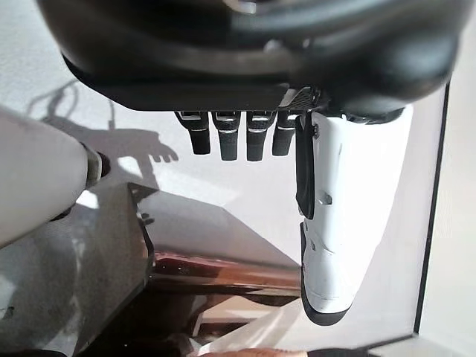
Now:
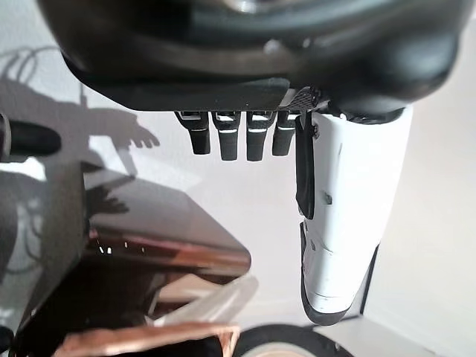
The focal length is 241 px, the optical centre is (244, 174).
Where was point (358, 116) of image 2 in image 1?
on the gripper
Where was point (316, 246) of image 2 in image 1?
on the gripper
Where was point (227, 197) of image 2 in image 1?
[263, 212]
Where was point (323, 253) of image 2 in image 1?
on the gripper
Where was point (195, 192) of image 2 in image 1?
[232, 206]
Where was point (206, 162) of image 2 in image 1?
[239, 178]
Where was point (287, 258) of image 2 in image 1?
hidden
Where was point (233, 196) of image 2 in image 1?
[268, 211]
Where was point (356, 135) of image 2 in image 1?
on the gripper
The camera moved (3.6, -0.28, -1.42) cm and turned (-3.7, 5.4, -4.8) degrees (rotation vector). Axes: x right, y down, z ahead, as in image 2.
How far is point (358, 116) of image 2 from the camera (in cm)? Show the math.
Match in image 1: it moves with the camera, so can't triangulate
Estimated depth: about 6.7 cm
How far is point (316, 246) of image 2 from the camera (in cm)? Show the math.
Match in image 1: it moves with the camera, so can't triangulate
Estimated depth: about 9.1 cm
